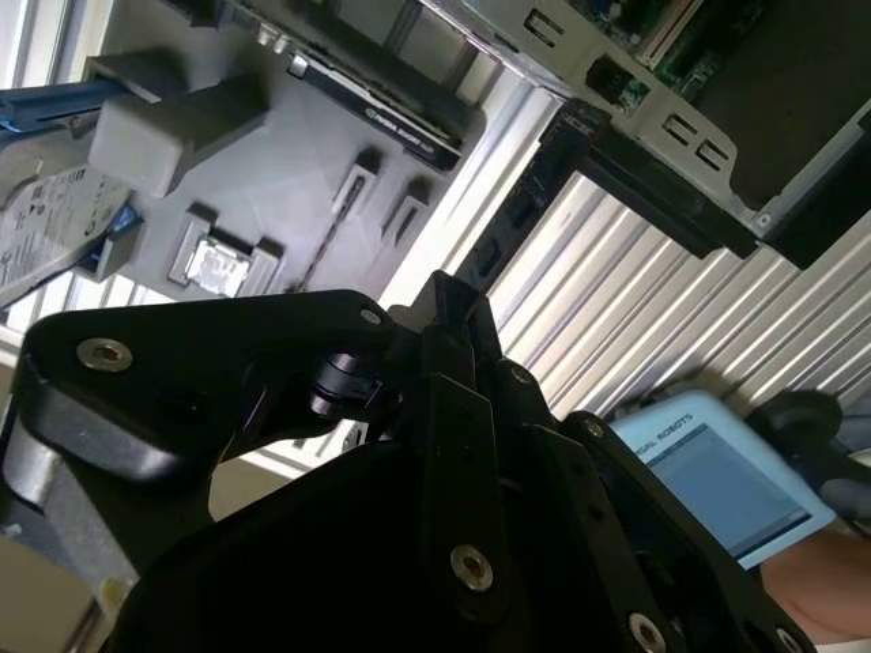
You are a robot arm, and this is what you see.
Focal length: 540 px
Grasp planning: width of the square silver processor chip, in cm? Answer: 3.6 cm
